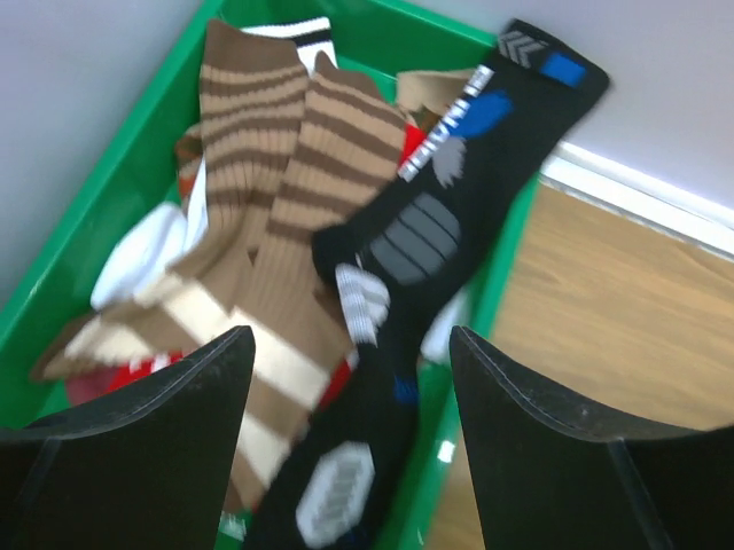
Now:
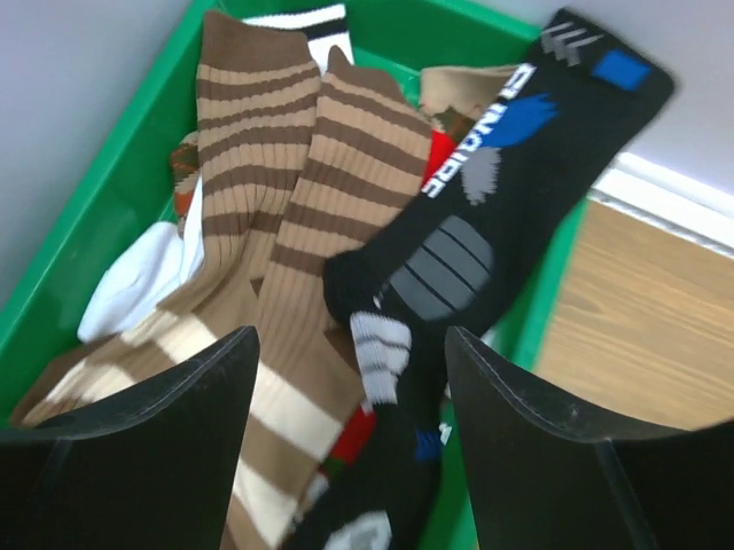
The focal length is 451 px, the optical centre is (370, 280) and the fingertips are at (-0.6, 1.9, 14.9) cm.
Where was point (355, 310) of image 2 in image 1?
[340, 275]
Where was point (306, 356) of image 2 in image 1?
[297, 315]
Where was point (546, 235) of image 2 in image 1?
[502, 212]
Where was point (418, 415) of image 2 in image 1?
[396, 364]
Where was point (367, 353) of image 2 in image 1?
[352, 312]
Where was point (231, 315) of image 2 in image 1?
[229, 280]
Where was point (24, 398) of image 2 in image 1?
[45, 352]
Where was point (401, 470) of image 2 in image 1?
[383, 412]
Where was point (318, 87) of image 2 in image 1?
[306, 85]
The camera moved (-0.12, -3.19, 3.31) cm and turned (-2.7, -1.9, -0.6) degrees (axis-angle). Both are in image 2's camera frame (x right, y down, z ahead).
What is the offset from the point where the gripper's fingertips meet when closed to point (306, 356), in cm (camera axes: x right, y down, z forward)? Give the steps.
Match in image 1: (297, 315)
Lens distortion: small
With the camera's turn undone = (297, 315) rotated by (2.7, 1.9, 0.6) degrees = (312, 293)
Shift in y = 293 - 356 = -63 px
Pixels from centre = 293 - 280 = 13 px
Depth = (focal length * move down - pixels from centre * move ahead) / shift = (451 * (-3.19) - 13 * 3.31) / (-63) = (-1438.69 - 43.03) / (-63) = -1481.72 / (-63) = 23.5 cm
Right of the camera = (x - centre x) * depth / focal length = (306 - 370) * 23.5 / 451 = -3.3 cm
Down from the camera = (y - centre y) * depth / focal length = (356 - 280) * 23.5 / 451 = 4.0 cm
Offset = (right, down, depth) - fingertips = (-3.3, 4.0, 23.5) - (-0.6, 1.9, 14.9) = (-2.7, 2.1, 8.6) cm
Would the fingertips close on that exact spot? no
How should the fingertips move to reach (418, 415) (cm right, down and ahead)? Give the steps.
Match in image 1: (396, 364)
Lens distortion: small
With the camera's turn undone = (396, 364) rotated by (2.7, 1.9, 0.6) degrees = (410, 343)
Shift in y = 343 - 415 = -72 px
Pixels from centre = 343 - 280 = 63 px
Depth = (focal length * move down - pixels from centre * move ahead) / shift = (451 * (-3.19) - 63 * 3.31) / (-72) = (-1438.69 - 208.53) / (-72) = -1647.22 / (-72) = 22.9 cm
Right of the camera = (x - centre x) * depth / focal length = (418 - 370) * 22.9 / 451 = 2.4 cm
Down from the camera = (y - centre y) * depth / focal length = (415 - 280) * 22.9 / 451 = 6.9 cm
Offset = (right, down, depth) - fingertips = (2.4, 6.9, 22.9) - (-0.6, 1.9, 14.9) = (3.0, 5.0, 8.0) cm
Would the fingertips close on that exact spot? no
